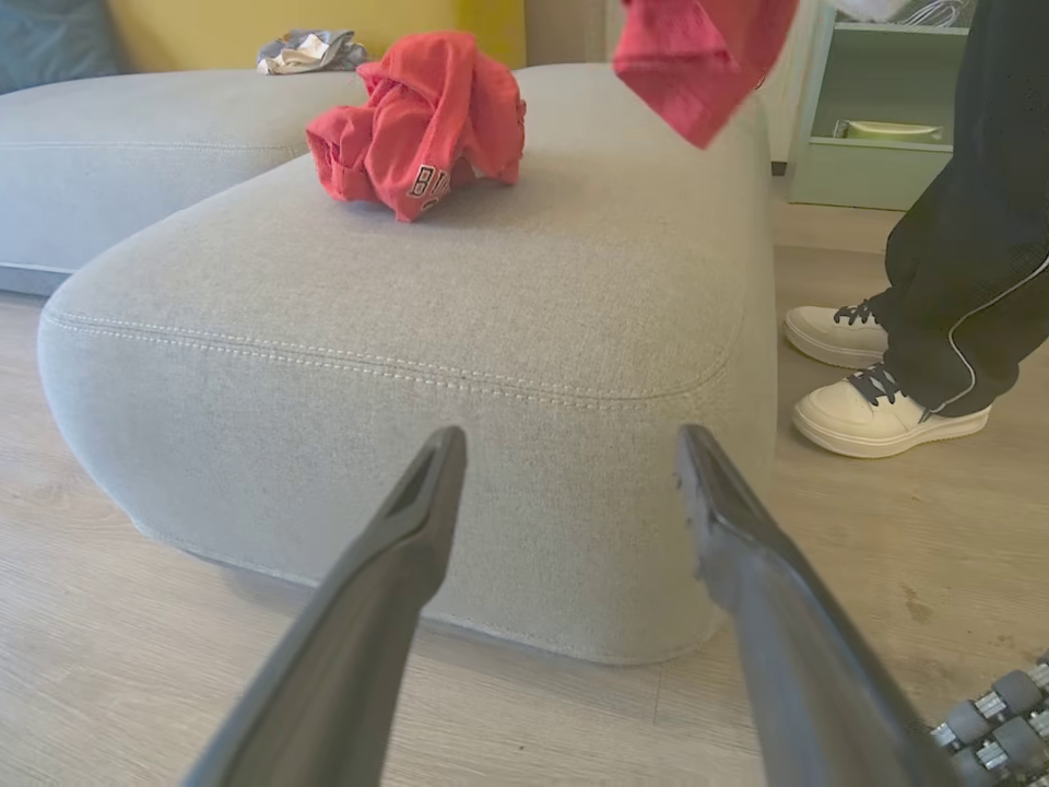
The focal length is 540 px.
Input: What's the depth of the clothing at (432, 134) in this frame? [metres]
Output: 0.342 m
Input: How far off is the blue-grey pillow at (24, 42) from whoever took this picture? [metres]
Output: 1.099 m
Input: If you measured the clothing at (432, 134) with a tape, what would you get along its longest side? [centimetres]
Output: 15.7 cm
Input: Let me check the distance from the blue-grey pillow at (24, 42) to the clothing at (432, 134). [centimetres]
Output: 149.2 cm
